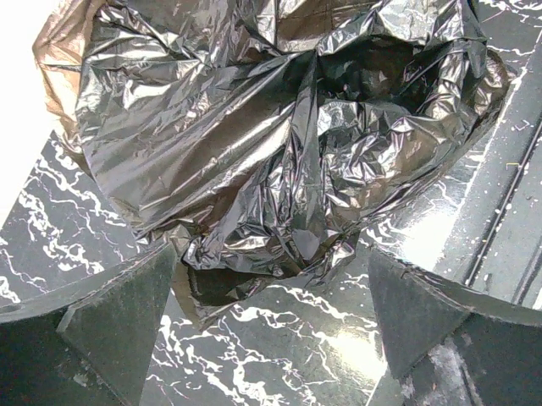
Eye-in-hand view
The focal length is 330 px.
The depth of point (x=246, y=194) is 17 cm.
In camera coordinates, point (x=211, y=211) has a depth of 19 cm.
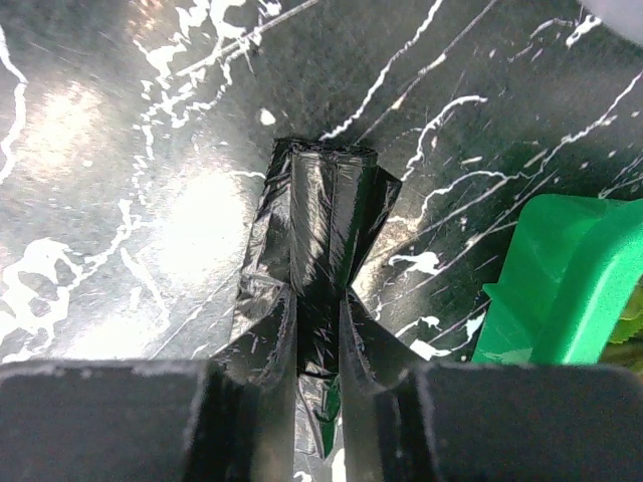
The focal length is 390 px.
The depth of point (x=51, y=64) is 12 cm.
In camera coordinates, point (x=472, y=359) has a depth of 18 cm.
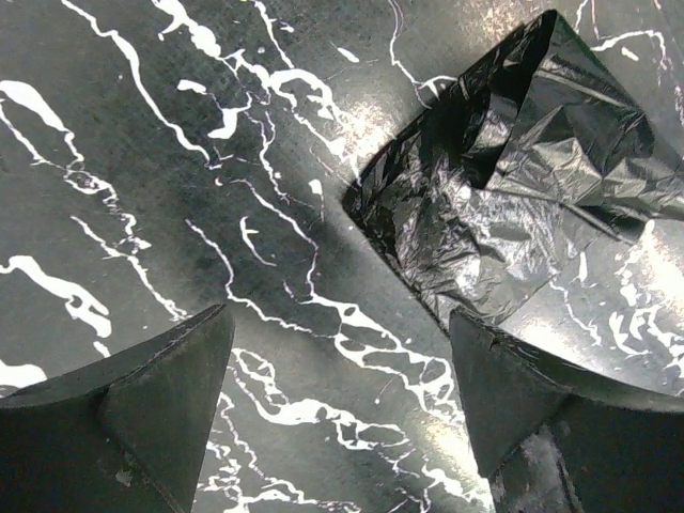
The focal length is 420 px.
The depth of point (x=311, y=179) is 20 cm.
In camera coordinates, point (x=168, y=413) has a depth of 10 cm.
